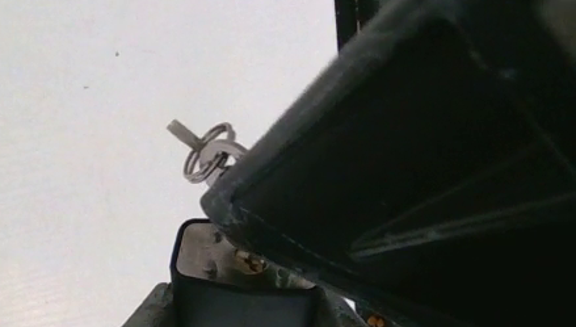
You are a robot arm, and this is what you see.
### Distance, the surface at [375, 204] to the surface at [301, 188], in m?
0.014 m

### How far apart, point to point, are the surface at [112, 61] and the surface at [470, 125], in m?
0.250 m

### i need the depth for the surface at [301, 188]
Report lengths in m.
0.090 m

### Pick the farther one: the surface at [442, 325] or the surface at [112, 61].
The surface at [112, 61]

### Out of the surface at [375, 204] and the surface at [109, 167], which one is the farther away?
The surface at [109, 167]

